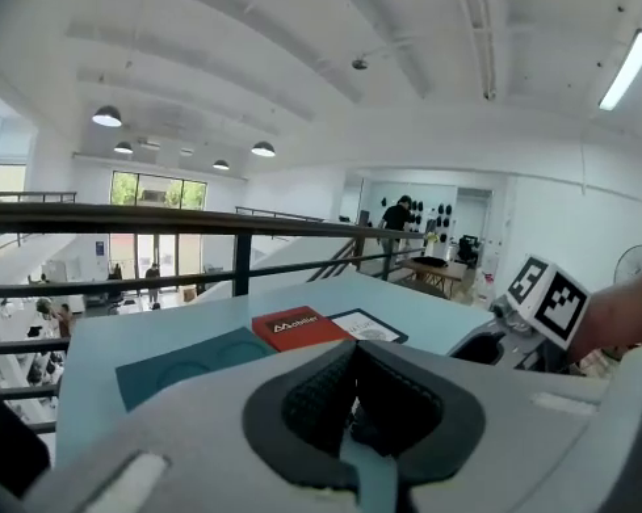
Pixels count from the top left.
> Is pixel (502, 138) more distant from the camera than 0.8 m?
yep
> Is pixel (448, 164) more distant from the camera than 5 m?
nope
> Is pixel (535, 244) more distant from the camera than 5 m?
nope
